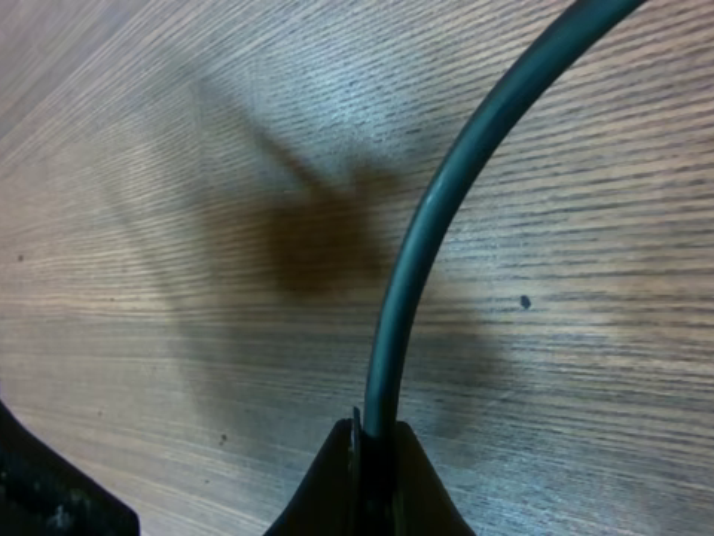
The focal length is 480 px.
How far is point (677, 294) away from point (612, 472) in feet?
0.150

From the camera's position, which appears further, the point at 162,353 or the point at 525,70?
the point at 162,353

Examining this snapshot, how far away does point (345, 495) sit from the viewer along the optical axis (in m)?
0.065

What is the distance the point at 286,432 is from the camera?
0.185 meters

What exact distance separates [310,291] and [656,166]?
11.1 centimetres

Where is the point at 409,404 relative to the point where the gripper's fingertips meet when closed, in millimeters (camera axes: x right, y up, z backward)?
(13, -7, -53)

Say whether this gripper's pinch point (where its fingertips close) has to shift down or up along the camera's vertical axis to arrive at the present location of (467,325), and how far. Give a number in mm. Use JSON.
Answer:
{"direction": "up", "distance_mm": 19}

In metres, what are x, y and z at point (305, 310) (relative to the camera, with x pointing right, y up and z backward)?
(-0.018, -0.015, -0.172)

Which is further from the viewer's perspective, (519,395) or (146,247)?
(146,247)

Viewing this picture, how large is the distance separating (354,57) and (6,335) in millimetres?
375

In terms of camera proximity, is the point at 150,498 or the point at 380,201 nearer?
the point at 380,201

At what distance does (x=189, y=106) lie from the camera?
8.11 inches

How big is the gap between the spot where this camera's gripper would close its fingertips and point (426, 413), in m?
0.053

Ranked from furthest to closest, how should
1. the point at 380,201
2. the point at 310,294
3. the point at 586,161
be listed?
the point at 310,294 > the point at 380,201 > the point at 586,161

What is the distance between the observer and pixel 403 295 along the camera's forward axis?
7.5 centimetres

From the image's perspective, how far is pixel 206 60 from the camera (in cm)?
19.7

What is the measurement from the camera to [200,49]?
7.81 inches

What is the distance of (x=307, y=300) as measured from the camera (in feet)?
0.562

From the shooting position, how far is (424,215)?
0.072 meters

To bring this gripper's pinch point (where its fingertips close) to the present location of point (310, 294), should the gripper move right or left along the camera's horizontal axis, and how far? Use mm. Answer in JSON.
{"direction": "left", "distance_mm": 20}

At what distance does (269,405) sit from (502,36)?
14.9 centimetres

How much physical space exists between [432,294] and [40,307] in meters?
0.304

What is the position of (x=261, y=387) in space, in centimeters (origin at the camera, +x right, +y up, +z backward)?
(-3.8, -4.7, -19.2)

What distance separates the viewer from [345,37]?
0.151m

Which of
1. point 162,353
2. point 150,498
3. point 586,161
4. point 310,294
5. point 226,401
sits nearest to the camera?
point 586,161

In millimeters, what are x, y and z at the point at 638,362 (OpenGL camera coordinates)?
(64, -22, -107)

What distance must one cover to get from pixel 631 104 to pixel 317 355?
120 mm
